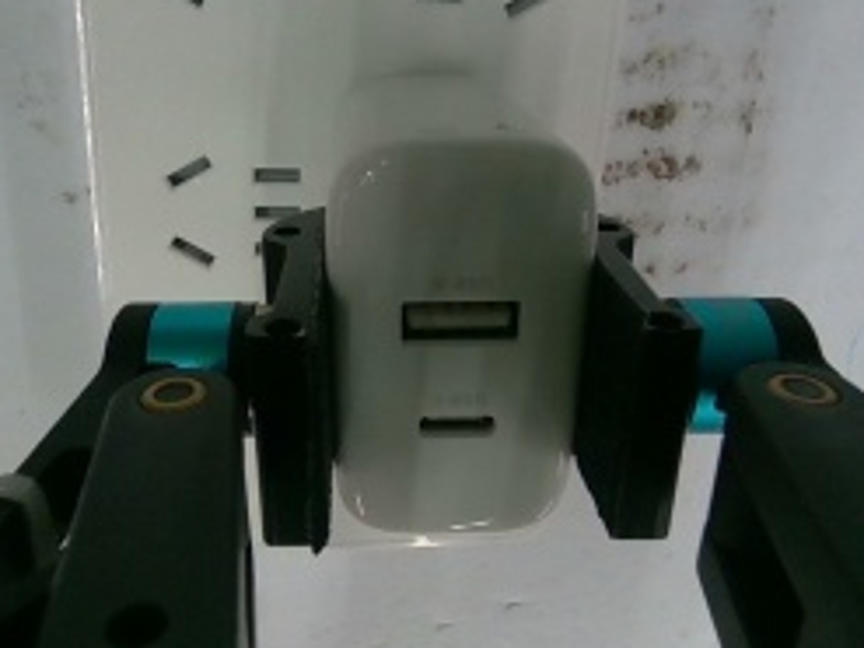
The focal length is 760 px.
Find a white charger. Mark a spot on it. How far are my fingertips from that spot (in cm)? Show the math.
Where the fingertips would meet: pixel (426, 317), depth ≈ 11.2 cm
White charger: pixel (463, 218), depth ≈ 8.8 cm
Forward = object depth - fingertip depth = 8.8 - 11.2 = -2.4 cm
Right of the fingertips ≈ 0.2 cm
Down from the fingertips ≈ -1.3 cm
Straight-line distance = sqrt(forward^2 + right^2 + down^2) = sqrt((-2.4)^2 + 0.2^2 + (-1.3)^2) = 2.7 cm
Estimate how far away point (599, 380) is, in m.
0.092
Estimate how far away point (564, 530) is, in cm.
19.3
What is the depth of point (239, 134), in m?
0.123
